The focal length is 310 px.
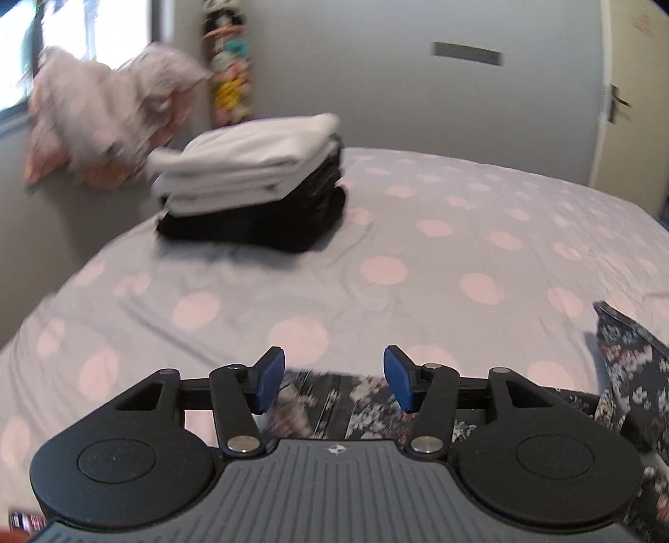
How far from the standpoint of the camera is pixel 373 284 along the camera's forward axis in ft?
1.441

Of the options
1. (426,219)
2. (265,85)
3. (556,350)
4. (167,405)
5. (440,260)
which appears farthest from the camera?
(265,85)

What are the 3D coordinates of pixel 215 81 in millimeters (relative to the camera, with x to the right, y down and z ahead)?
(-782, -1294, 1629)

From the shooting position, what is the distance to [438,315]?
0.390 m

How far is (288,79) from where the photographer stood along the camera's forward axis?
5.672 feet

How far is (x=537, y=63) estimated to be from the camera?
4.031 ft

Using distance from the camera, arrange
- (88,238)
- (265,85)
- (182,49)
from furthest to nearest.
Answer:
1. (265,85)
2. (182,49)
3. (88,238)

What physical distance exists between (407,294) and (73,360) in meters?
0.476

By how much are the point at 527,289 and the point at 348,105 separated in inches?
68.16

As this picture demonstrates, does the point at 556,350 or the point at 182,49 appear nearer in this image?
the point at 556,350

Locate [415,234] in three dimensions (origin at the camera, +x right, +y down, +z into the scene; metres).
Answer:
(0.151, -0.083, 0.559)

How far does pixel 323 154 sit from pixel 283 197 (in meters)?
0.136

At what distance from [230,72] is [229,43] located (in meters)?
0.207

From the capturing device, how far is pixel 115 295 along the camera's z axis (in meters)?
0.408

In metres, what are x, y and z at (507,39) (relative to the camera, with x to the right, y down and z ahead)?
(1.031, -1.424, 1.215)

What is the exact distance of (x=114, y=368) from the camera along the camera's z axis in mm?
298

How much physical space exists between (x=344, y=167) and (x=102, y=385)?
0.831 metres

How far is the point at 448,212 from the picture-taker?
644 mm

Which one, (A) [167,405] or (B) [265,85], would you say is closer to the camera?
(A) [167,405]

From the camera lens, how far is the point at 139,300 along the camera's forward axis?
1.312ft

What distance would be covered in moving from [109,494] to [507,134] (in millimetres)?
2083

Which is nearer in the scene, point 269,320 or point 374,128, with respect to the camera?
point 269,320

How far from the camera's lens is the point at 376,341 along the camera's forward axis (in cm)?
35.4
